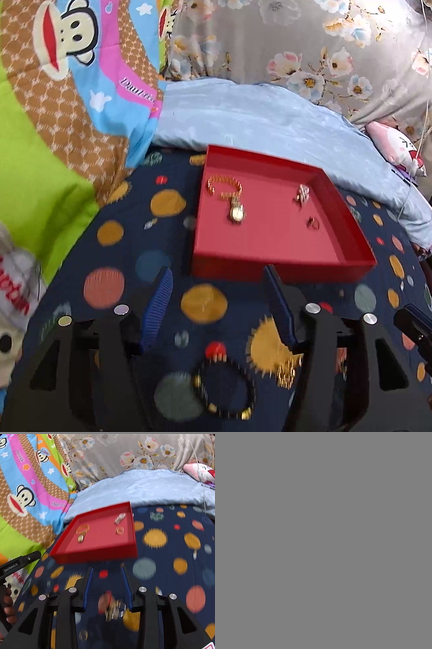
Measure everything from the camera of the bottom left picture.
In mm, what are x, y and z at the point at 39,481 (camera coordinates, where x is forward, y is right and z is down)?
(537, -498, -453)

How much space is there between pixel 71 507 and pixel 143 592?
25.56 inches

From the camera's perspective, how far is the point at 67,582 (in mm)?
230

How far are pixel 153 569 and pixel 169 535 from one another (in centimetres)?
11.6

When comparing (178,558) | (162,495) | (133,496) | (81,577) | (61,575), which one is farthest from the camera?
(133,496)

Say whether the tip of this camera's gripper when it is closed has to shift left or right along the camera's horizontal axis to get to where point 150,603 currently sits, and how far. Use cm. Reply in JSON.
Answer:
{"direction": "right", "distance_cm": 2.9}

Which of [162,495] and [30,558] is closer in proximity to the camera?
[30,558]

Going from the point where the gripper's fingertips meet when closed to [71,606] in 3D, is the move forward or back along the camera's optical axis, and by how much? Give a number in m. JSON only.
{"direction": "back", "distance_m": 0.070}

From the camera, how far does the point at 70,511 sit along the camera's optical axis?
1.813 ft

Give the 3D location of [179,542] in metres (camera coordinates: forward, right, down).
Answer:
(0.213, 0.181, 0.002)

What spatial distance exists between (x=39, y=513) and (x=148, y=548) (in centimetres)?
60.4

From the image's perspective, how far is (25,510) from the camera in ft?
1.370

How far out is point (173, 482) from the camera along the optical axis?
0.530 meters

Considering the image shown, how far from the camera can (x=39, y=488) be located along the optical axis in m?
0.536

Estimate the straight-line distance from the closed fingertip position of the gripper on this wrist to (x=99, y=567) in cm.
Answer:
11.5

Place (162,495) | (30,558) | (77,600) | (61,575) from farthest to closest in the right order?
(162,495) → (61,575) → (30,558) → (77,600)

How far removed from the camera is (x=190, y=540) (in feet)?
0.669

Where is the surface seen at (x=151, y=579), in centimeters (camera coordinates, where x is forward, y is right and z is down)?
(17.6, 8.6, 7.3)

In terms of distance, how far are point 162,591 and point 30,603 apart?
350 mm

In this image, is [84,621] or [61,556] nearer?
[84,621]

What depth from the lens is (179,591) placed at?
0.135 meters

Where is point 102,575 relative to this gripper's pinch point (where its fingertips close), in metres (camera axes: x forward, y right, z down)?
(0.088, -0.011, 0.035)

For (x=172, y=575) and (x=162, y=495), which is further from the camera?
(x=162, y=495)

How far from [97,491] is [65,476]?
0.446 metres

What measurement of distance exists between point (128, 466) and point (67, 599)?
123.1cm

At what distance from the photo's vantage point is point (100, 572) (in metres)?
0.226

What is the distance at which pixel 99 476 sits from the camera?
1036 mm
